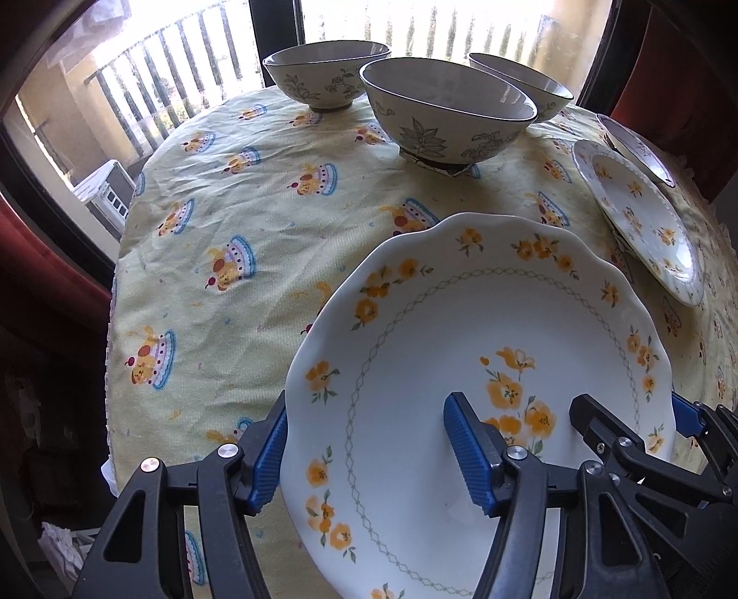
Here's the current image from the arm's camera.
Question: is the white scalloped plate at (461, 350) further away than 0.067 metres from cam
Answer yes or no.
Answer: Yes.

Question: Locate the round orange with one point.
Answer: I'd need a view that shows the round orange, and this one doesn't.

Question: which one is more distant pixel (317, 389) or pixel (155, 335)
Answer: Pixel (155, 335).

